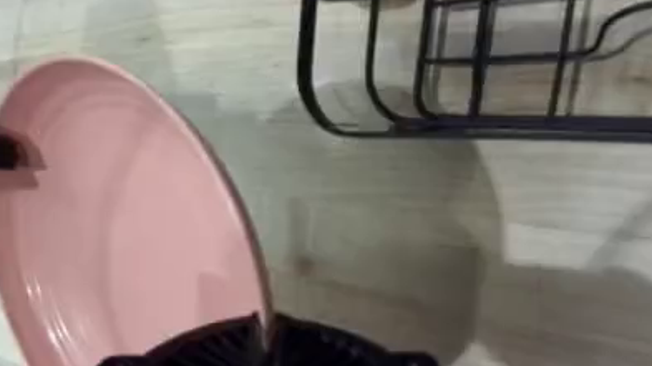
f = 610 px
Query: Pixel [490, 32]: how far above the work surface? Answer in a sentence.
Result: Its height is 0.0 cm.
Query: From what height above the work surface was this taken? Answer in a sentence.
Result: The camera is at 31.4 cm.
